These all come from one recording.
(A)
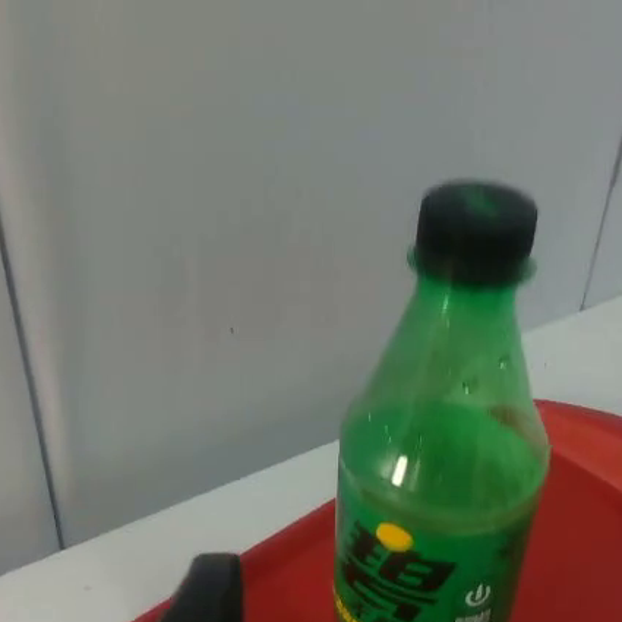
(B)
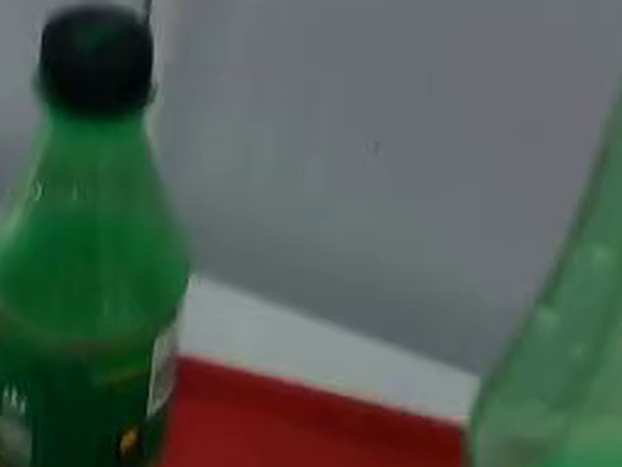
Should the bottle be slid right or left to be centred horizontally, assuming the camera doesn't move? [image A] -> left
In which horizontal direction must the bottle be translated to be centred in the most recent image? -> right
